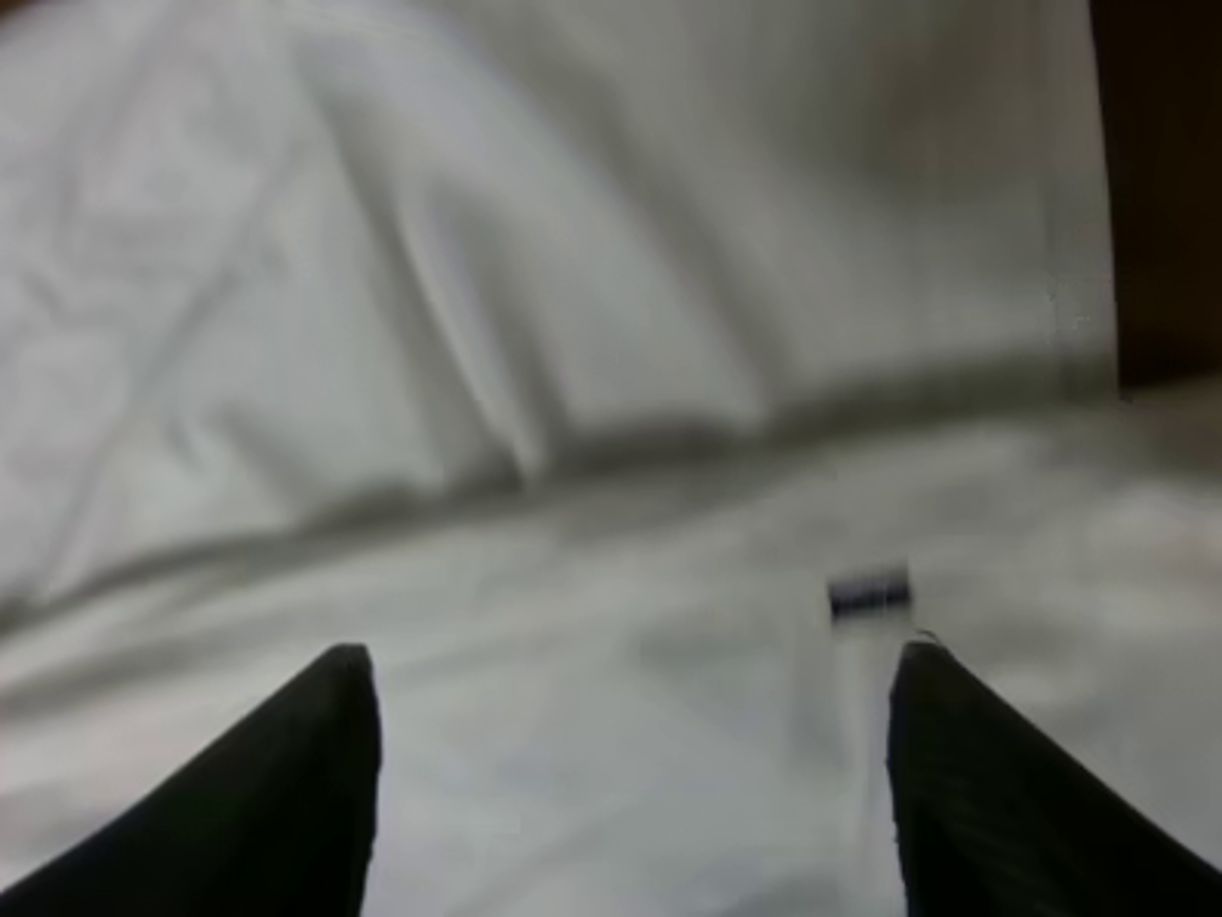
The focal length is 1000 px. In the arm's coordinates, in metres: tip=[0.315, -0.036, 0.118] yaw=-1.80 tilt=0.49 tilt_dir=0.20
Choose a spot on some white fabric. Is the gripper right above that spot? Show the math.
White fabric: pixel (540, 164)
Spot straight below the gripper: (761, 525)
Gap right in the picture ≈ -0.051 m
Gap up in the picture ≈ 0.083 m
Picture right, in the arm's axes = (cos(yaw), sin(yaw)) = (cos(-1.80), sin(-1.80)) = (-0.227, -0.974)
Picture up, in the arm's axes = (-sin(yaw), cos(yaw)) = (0.974, -0.227)
Move = gap right · picture right + gap up · picture up = -0.051 · (-0.227, -0.974) + 0.083 · (0.974, -0.227) = (0.092, 0.031) m
Goal = tip + move = (0.315, -0.036) + (0.092, 0.031) = (0.407, -0.005) m
Length of the move = √(0.092² + 0.031²) = 0.097 m
Lined up (within 0.02 m)? 0.097 ≥ 0.02, so no
